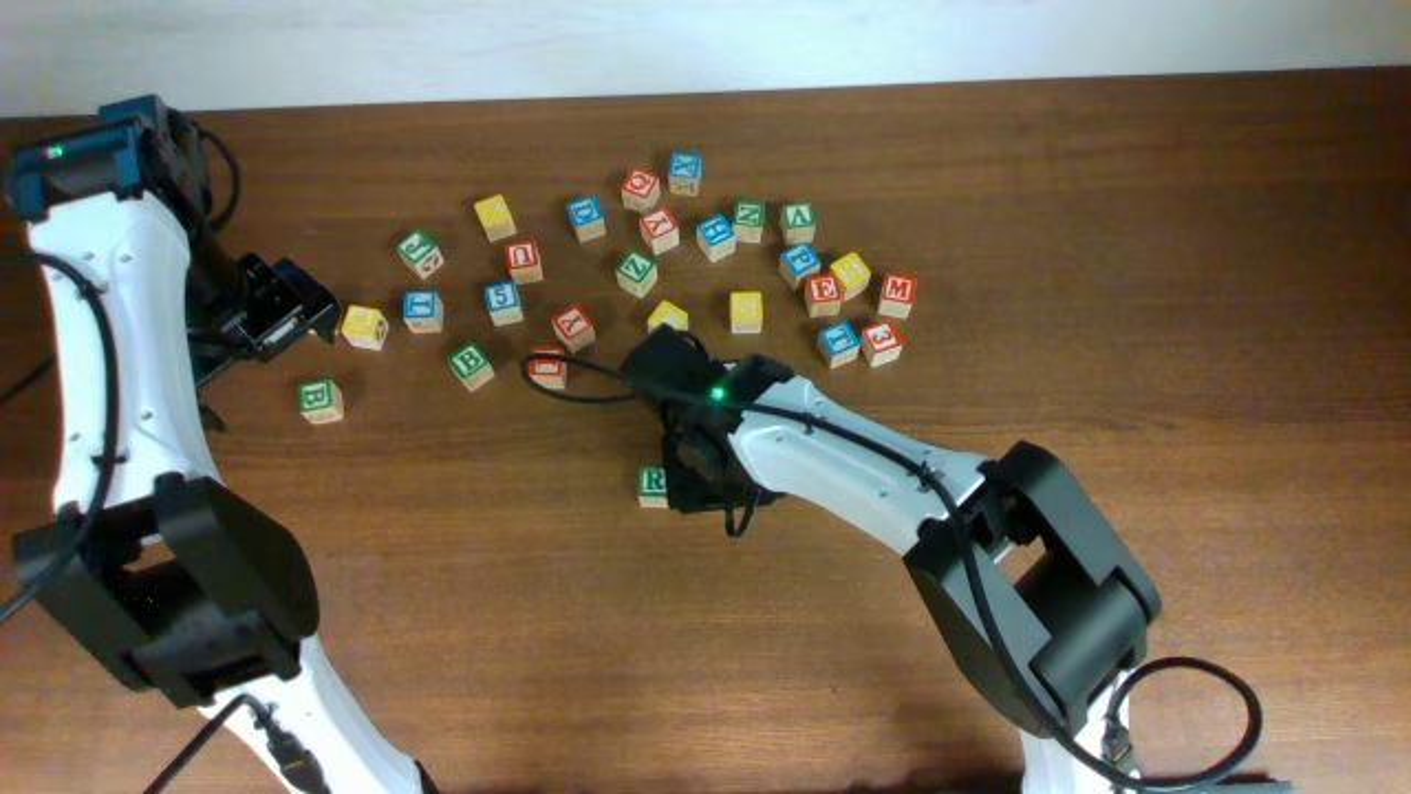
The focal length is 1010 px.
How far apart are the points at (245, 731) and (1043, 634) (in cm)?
43.4
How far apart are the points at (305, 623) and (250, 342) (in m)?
0.256
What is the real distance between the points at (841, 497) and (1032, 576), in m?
0.112
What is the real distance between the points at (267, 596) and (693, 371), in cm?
33.1
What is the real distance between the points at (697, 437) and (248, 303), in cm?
32.1
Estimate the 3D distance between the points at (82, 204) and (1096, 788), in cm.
66.5
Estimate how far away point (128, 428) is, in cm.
48.2
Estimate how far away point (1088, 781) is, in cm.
59.2
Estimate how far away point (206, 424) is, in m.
0.724
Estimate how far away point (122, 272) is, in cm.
51.9
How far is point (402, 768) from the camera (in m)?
0.678
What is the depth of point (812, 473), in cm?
58.8
